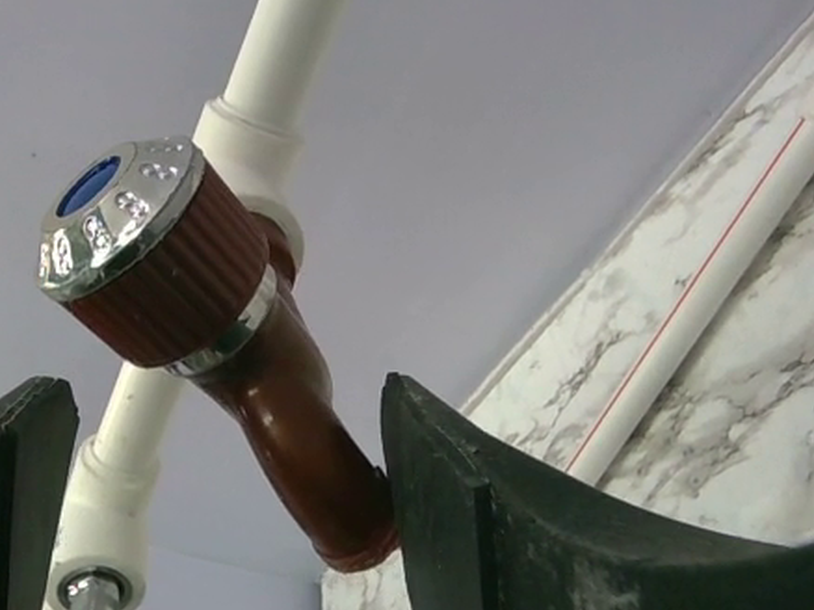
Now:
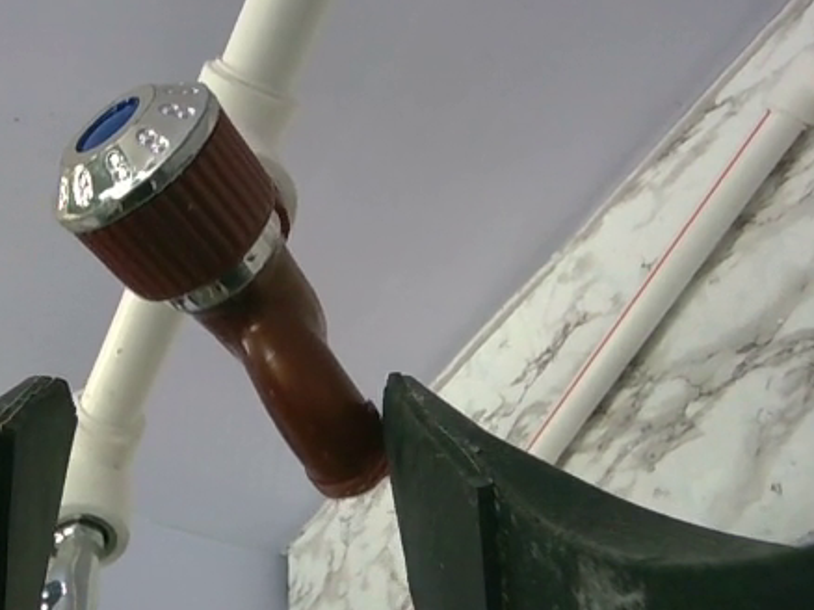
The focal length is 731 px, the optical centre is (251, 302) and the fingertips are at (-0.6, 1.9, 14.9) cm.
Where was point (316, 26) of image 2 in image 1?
[318, 61]
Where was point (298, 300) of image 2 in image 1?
[299, 359]
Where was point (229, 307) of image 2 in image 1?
[224, 372]
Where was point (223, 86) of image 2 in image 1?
[224, 127]
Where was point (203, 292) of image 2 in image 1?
[197, 357]
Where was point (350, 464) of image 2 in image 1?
[357, 534]
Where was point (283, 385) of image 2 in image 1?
[283, 452]
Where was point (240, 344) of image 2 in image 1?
[238, 409]
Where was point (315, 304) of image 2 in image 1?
[319, 363]
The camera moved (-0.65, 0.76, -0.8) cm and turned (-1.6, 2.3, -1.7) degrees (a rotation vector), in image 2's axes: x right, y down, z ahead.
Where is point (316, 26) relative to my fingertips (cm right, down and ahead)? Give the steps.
Match in image 1: (318, 61)
Lens distortion: small
With the camera's turn undone = (318, 61) rotated by (1.6, -2.3, 1.7) degrees = (296, 41)
Disparity in x = 296 - 316 = -20 px
Pixels from centre = 296 - 251 = 45 px
Depth = (focal length * move right - pixels from centre * move ahead) / disparity = (731 * (-0.65) - 45 * (-0.8)) / (-20) = (-475.15 - (-36)) / (-20) = -439.15 / (-20) = 22.0 cm
Right of the camera = (x - centre x) * depth / focal length = (316 - 251) * 22.0 / 731 = 2.0 cm
Down from the camera = (y - centre y) * depth / focal length = (26 - 302) * 22.0 / 731 = -8.3 cm
Offset = (right, down, depth) - fingertips = (2.0, -8.3, 22.0) - (-0.6, 1.9, 14.9) = (2.6, -10.2, 7.1) cm
If I closed now, would that point be between the fingertips? no
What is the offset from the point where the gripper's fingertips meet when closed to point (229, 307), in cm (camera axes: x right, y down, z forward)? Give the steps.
Match in image 1: (224, 372)
Lens distortion: small
With the camera's turn undone = (224, 372) rotated by (1.6, -2.3, 1.7) degrees = (193, 350)
Disparity in y = 350 - 307 = 43 px
Pixels from centre = 350 - 302 = 48 px
Depth = (focal length * move down - pixels from centre * move ahead) / disparity = (731 * 0.76 - 48 * (-0.8)) / 43 = (555.56 - (-38.4)) / 43 = 593.96 / 43 = 13.8 cm
Right of the camera = (x - centre x) * depth / focal length = (229 - 251) * 13.8 / 731 = -0.4 cm
Down from the camera = (y - centre y) * depth / focal length = (307 - 302) * 13.8 / 731 = 0.1 cm
Offset = (right, down, depth) - fingertips = (-0.4, 0.1, 13.8) - (-0.6, 1.9, 14.9) = (0.2, -1.8, -1.1) cm
If I closed now, would that point be between the fingertips? no
